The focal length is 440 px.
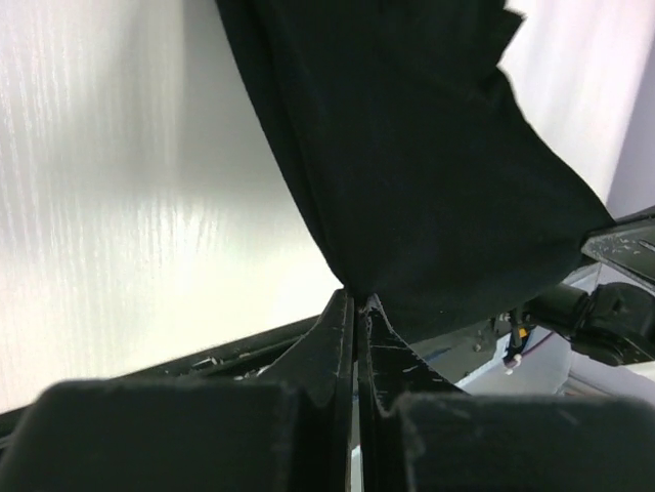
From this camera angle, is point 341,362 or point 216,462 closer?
point 216,462

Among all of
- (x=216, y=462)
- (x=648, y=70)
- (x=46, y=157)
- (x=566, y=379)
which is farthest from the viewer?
(x=566, y=379)

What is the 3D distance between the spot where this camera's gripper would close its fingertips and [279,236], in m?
0.128

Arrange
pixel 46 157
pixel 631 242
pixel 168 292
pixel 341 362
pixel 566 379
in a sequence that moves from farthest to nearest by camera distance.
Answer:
pixel 566 379 > pixel 631 242 > pixel 168 292 > pixel 46 157 > pixel 341 362

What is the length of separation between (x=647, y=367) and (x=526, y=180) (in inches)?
12.31

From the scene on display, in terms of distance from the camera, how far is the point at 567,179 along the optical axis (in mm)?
291

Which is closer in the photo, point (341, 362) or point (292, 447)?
point (292, 447)

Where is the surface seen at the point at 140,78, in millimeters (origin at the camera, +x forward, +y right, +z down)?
(192, -79, -71)

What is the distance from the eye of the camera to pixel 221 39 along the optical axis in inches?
8.21

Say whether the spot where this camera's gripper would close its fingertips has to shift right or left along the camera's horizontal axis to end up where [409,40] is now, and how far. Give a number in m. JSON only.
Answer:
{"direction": "right", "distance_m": 0.043}

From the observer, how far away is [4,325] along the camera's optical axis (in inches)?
7.43

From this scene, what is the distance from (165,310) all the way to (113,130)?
0.304 feet

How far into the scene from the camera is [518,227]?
26.7cm

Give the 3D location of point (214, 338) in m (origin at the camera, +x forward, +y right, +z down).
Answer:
(0.261, -0.065, 0.054)

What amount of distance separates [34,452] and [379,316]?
93mm

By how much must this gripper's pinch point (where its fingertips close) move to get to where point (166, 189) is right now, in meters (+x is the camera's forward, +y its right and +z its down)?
(0.066, -0.085, -0.046)

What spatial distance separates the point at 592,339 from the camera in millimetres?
471

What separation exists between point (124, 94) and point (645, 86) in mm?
795

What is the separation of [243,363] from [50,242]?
0.134m

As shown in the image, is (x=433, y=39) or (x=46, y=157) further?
(x=433, y=39)

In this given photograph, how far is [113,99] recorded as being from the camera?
0.188 metres

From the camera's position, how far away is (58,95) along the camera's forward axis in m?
0.176

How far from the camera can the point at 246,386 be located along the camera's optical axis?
0.112 ft

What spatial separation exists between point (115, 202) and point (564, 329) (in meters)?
0.498

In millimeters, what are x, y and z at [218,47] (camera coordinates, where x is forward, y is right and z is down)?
(209, -51, -93)

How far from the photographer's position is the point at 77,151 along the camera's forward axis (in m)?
0.185

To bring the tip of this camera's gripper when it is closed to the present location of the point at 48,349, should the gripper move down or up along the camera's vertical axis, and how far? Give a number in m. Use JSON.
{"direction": "down", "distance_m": 0.027}
